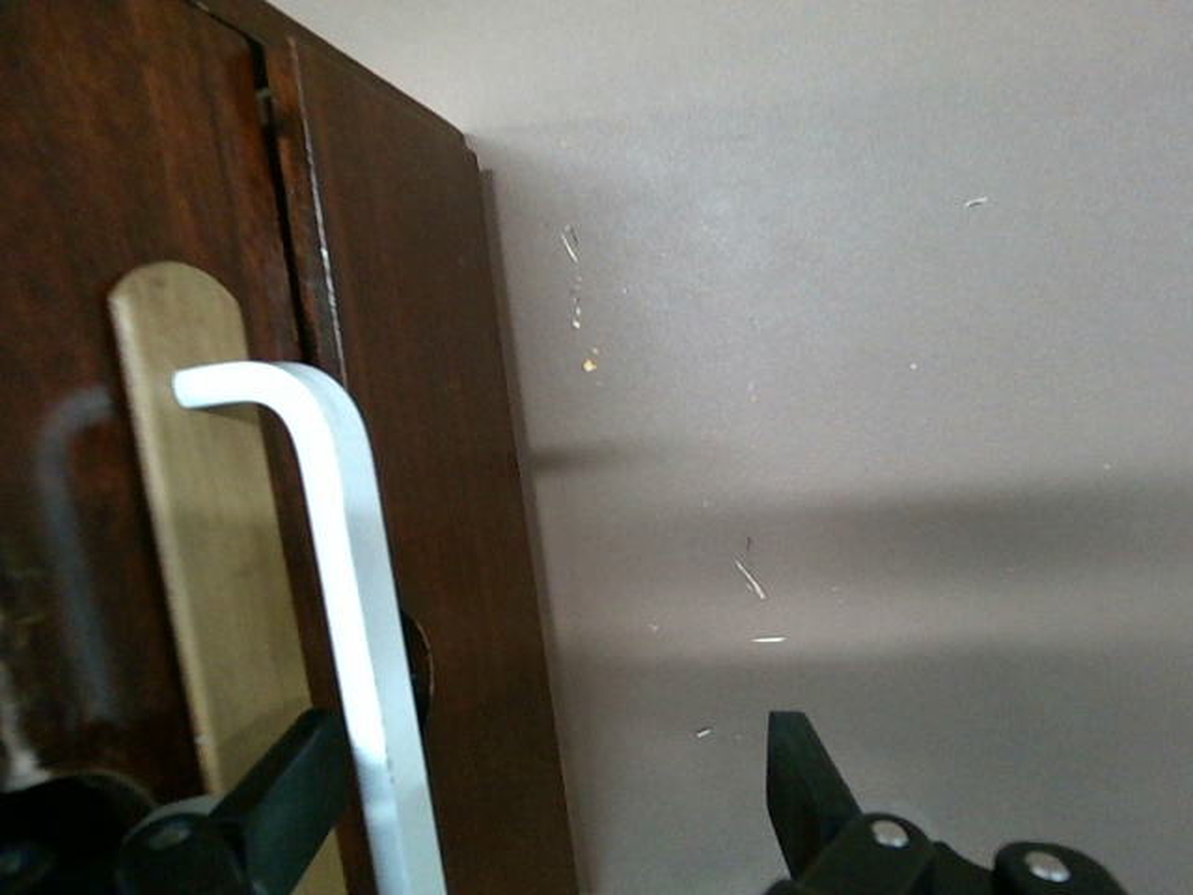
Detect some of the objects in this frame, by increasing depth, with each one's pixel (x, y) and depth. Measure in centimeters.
1. white metal handle: [327, 429]; 12.8 cm
2. dark brown wooden cabinet: [345, 220]; 18.3 cm

